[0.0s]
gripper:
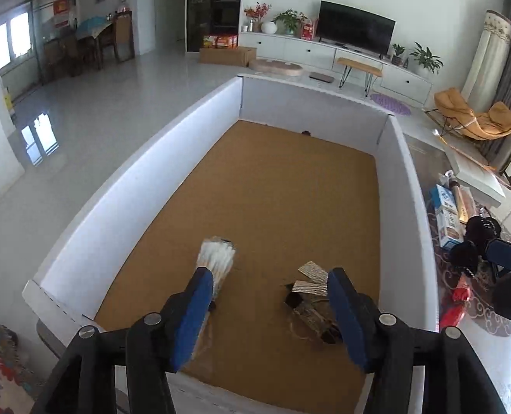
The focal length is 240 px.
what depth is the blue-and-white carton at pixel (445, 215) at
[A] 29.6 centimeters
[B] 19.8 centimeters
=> A
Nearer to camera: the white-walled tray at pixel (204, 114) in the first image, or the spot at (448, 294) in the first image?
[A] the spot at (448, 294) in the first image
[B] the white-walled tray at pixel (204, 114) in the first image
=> A
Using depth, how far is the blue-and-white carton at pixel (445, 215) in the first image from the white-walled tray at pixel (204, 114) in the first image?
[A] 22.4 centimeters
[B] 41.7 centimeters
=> B
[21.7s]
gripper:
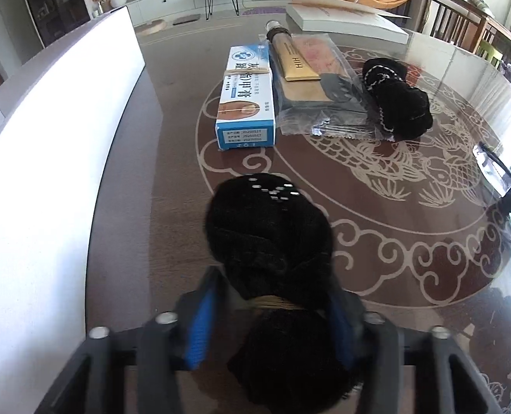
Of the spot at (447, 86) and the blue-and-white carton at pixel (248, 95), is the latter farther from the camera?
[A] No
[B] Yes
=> A
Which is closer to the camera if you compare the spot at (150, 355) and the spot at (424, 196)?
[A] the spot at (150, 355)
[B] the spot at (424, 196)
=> A
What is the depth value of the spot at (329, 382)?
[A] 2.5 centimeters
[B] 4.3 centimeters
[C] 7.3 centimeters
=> C
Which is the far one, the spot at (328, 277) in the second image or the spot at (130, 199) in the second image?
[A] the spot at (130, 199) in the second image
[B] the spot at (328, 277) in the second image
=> A
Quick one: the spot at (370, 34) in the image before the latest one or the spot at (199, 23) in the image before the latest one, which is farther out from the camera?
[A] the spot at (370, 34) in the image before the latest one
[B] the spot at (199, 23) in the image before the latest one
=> B
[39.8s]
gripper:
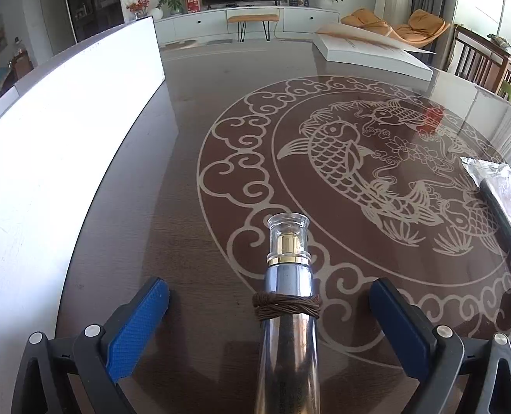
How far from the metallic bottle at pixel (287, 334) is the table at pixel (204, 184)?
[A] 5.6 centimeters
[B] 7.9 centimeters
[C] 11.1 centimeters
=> C
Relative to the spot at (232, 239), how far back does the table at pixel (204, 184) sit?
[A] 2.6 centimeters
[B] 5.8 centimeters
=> A
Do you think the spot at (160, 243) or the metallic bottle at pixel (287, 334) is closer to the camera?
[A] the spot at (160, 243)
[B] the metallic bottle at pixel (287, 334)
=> B
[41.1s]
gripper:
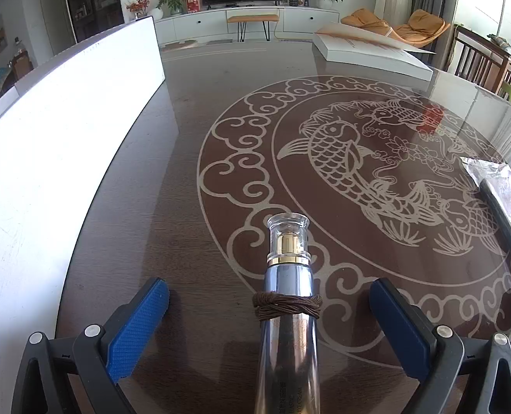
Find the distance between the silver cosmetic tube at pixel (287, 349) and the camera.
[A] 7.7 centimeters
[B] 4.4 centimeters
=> A
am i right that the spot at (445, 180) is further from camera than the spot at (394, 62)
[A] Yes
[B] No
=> B
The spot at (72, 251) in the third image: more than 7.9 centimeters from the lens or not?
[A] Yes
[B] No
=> A
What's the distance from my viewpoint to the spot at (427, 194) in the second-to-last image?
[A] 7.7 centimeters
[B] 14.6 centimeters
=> B
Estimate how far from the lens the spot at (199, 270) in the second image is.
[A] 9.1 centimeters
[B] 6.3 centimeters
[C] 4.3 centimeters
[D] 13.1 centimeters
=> D
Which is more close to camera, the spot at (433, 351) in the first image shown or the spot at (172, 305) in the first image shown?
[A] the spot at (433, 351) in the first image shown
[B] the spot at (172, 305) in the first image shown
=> A
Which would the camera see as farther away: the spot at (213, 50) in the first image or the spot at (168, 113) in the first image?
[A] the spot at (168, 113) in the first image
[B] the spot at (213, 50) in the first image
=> B
